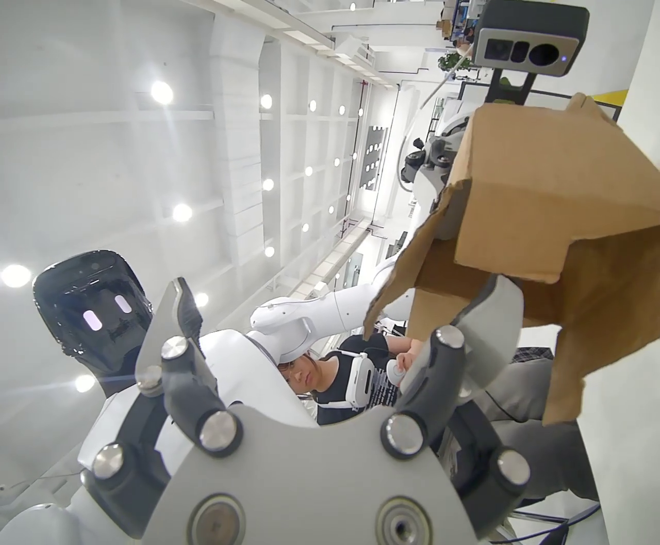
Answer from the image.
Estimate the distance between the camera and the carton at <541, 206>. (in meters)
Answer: The camera is 0.09 metres from the carton at <541, 206>.
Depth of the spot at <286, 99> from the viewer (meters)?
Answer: It's 4.55 metres away.
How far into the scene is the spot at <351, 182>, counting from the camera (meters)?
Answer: The camera is 7.00 metres from the spot at <351, 182>.
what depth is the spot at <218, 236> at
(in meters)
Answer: Its depth is about 4.45 metres.
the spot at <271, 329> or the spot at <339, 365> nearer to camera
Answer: Should be the spot at <271, 329>.
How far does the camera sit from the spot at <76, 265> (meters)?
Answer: I'd estimate 0.40 metres.
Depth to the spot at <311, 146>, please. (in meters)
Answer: Somewhere near 5.52 metres.
